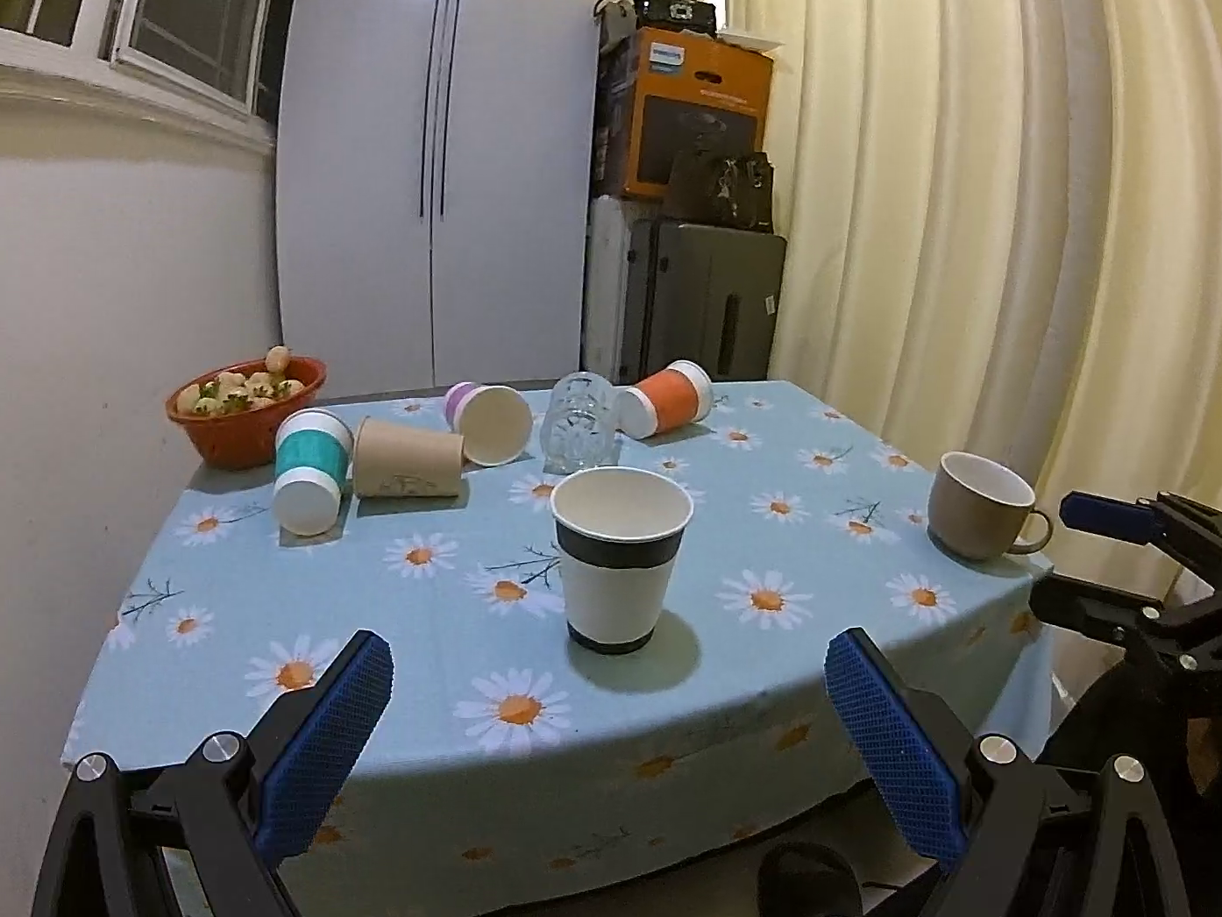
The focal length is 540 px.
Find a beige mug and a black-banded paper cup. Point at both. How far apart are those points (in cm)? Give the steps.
Beige mug: pixel (982, 501), depth: about 36.8 cm
Black-banded paper cup: pixel (621, 521), depth: about 30.2 cm
Offset in the image plane: about 29.7 cm
Depth offset = 36.8 - 30.2 = 6.6 cm
Total distance = sqrt(offset in the image plane^2 + depth offset^2) = sqrt(29.7^2 + 6.6^2) = 30.4 cm
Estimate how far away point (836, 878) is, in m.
0.46
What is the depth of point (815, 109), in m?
1.10
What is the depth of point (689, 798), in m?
0.32
